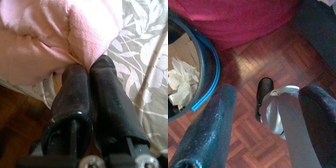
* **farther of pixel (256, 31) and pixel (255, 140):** Pixel (255, 140).
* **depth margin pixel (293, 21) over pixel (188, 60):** 0.082 m.
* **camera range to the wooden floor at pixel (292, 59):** 0.615 m.
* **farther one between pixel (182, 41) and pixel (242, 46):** Pixel (242, 46).
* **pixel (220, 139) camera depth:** 0.062 m.
